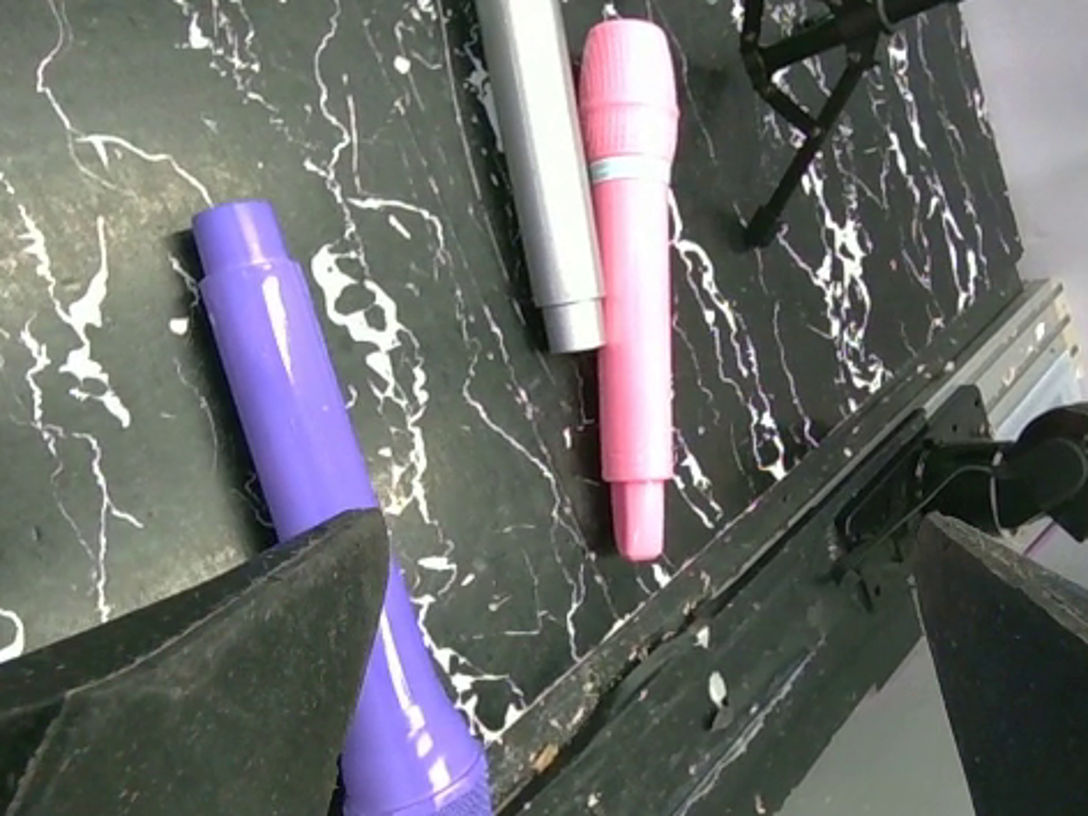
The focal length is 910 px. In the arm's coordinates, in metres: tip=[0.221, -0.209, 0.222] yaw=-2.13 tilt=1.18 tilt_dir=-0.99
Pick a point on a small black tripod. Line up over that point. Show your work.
Small black tripod: at (865, 10)
Where the gripper would land: (203, 528)
Gap right in the image ≈ 0.243 m
Gap up in the image ≈ 0.245 m
Image right, in the arm's axes = (cos(yaw), sin(yaw)) = (cos(-2.13), sin(-2.13)) = (-0.531, -0.848)
Image up, in the arm's axes = (-sin(yaw), cos(yaw)) = (0.848, -0.531)
Move = gap right * image right + gap up * image up = 0.243 * (-0.531, -0.848) + 0.245 * (0.848, -0.531) = (0.079, -0.336) m
New position = tip + move = (0.221, -0.209) + (0.079, -0.336) = (0.300, -0.545) m
Length of the move = sqrt(0.079^2 + (-0.336)^2) = 0.345 m
Lined up before the move (within 0.02 m)? 0.345 >= 0.02, so no
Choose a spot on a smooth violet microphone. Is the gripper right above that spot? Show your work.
Smooth violet microphone: at (628, 86)
Where the gripper would land: (203, 528)
Gap right in the image ≈ 0.144 m
Gap up in the image ≈ 0.190 m
Image right, in the arm's axes = (cos(yaw), sin(yaw)) = (cos(-2.13), sin(-2.13)) = (-0.531, -0.848)
Image up, in the arm's axes = (-sin(yaw), cos(yaw)) = (0.848, -0.531)
Move = gap right * image right + gap up * image up = 0.144 * (-0.531, -0.848) + 0.190 * (0.848, -0.531) = (0.085, -0.223) m
New position = tip + move = (0.221, -0.209) + (0.085, -0.223) = (0.306, -0.432) m
Length of the move = sqrt(0.085^2 + (-0.223)^2) = 0.239 m
Lined up (within 0.02 m)? 0.239 >= 0.02, so no
